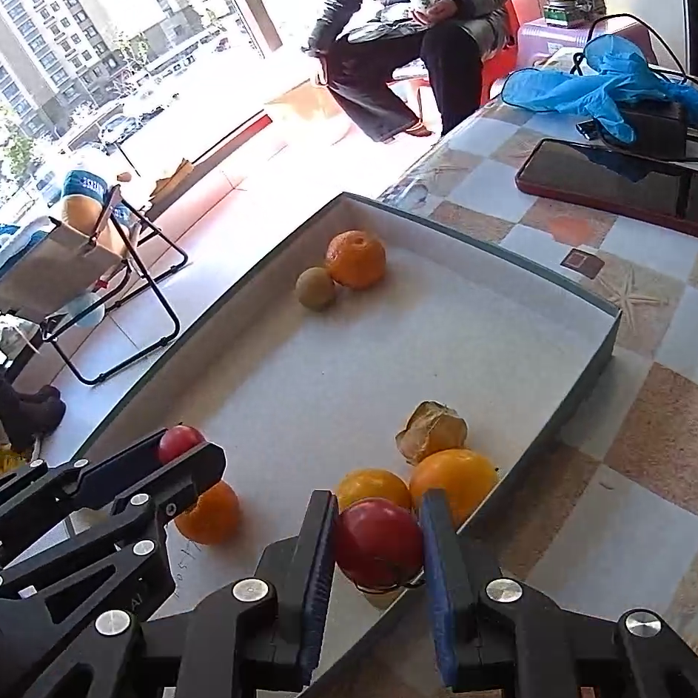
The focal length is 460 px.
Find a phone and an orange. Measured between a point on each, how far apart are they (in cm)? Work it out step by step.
Phone: pixel (668, 195), depth ≈ 25.4 cm
Orange: pixel (356, 259), depth ≈ 26.6 cm
Difference in the image plane ≈ 22.5 cm
Depth difference = 26.6 - 25.4 = 1.2 cm
Straight-line distance = √(difference in the image plane² + depth difference²) = √(22.5² + 1.2²) = 22.5 cm
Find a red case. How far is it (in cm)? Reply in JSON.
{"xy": [524, 186], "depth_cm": 30.2}
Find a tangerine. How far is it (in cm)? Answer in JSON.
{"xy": [212, 519], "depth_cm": 20.4}
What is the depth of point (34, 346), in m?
1.334
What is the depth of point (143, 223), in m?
1.233
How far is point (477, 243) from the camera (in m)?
0.242
